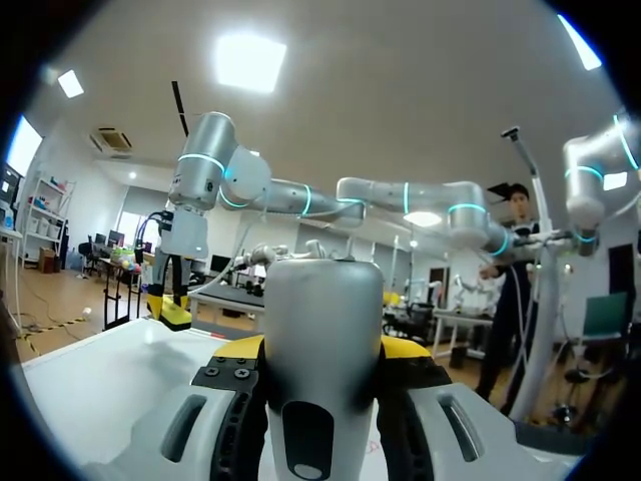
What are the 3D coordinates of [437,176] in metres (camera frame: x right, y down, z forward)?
(1.638, -1.045, 2.685)

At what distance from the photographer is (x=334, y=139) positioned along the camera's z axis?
238.5 cm

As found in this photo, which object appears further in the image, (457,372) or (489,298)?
(489,298)

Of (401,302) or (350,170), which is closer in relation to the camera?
(350,170)

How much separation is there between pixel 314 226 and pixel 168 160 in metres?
3.597

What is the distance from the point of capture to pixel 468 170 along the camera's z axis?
2.323 m

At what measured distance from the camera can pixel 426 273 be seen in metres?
5.287

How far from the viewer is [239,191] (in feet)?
1.296

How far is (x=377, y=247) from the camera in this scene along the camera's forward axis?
17.089ft

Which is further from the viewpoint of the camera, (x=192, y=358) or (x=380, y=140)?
(x=380, y=140)

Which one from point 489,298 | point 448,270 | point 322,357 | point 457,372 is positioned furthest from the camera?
point 448,270

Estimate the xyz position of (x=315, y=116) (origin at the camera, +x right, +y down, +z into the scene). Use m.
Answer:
(-0.105, -1.439, 2.007)

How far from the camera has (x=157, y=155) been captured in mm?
2685

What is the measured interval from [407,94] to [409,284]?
4.345m

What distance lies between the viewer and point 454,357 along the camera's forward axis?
7.799 ft

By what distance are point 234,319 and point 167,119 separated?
353.4cm

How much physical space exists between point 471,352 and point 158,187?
7.201 meters

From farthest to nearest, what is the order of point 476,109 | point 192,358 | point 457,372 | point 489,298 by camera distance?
point 489,298
point 457,372
point 476,109
point 192,358

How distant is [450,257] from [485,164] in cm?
371.9

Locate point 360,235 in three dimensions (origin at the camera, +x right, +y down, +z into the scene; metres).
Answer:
(0.802, -0.280, 4.892)

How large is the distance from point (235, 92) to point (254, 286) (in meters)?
2.052

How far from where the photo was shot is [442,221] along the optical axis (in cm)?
430.4

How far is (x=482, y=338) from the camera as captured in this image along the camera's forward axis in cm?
256.9
